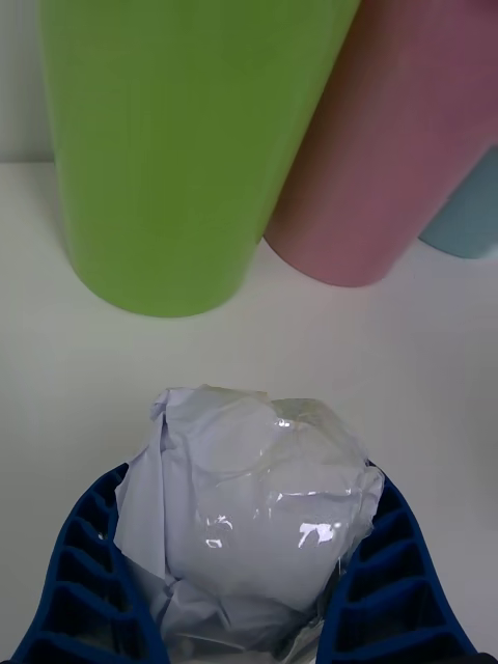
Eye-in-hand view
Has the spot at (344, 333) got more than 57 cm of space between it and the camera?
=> no
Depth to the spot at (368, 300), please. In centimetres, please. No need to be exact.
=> Maybe 39 cm.
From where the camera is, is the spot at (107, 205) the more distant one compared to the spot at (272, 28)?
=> yes
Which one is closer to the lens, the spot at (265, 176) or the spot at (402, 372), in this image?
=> Closer: the spot at (265, 176)
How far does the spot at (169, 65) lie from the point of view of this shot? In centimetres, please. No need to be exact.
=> I'd estimate 16 cm.
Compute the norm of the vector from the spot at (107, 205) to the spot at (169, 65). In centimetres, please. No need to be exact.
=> ~9 cm
